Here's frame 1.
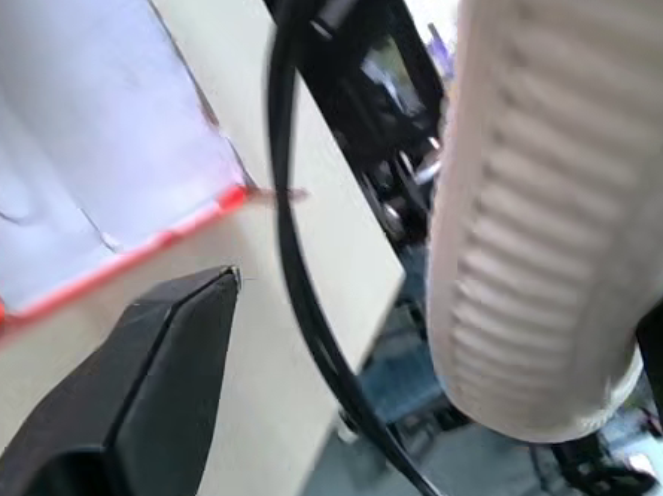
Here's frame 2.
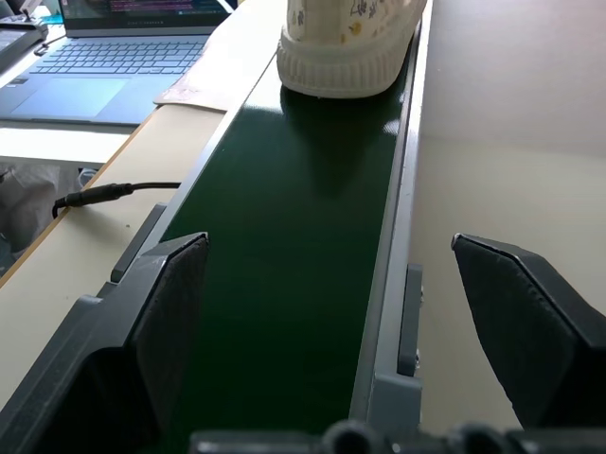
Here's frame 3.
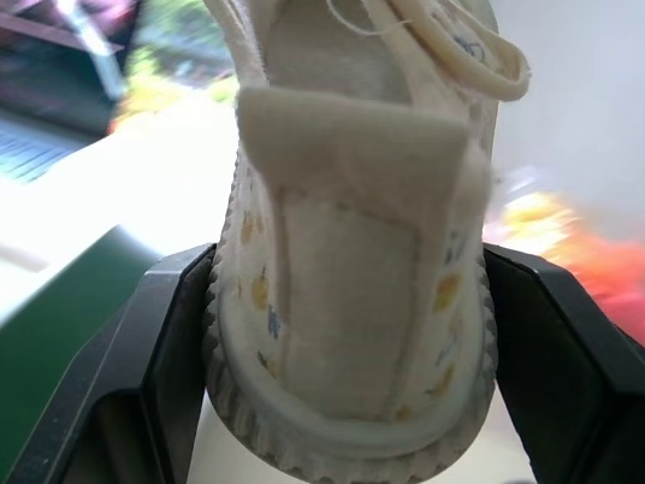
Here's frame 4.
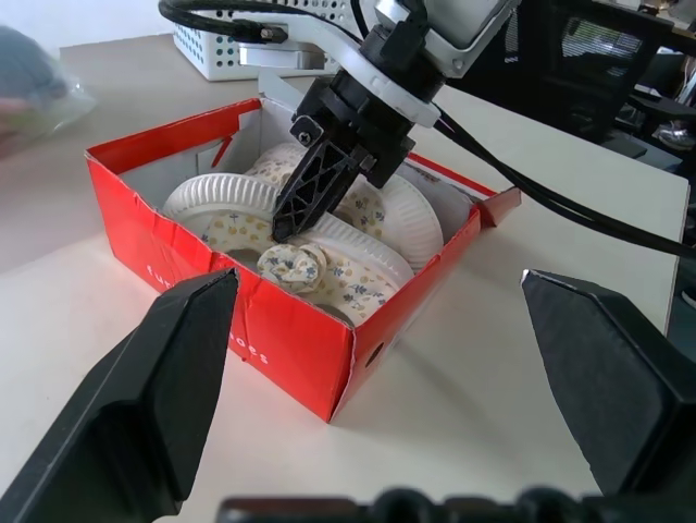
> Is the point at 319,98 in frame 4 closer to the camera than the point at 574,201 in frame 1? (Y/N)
N
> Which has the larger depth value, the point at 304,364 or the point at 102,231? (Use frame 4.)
the point at 102,231
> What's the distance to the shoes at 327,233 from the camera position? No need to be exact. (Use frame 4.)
26 cm
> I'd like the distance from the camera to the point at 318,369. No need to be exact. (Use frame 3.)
6 cm
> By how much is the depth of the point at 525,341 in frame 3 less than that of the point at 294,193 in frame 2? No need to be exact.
8 cm
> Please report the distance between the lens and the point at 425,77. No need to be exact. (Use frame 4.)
21 cm
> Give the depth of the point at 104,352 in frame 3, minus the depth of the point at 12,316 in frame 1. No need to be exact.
-12 cm
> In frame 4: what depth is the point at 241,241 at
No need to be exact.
27 cm
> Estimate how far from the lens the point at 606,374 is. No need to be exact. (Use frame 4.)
7 cm
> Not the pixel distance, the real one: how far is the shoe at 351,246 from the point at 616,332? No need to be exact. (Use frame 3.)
4 cm
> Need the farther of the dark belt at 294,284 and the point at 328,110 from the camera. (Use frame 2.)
the point at 328,110
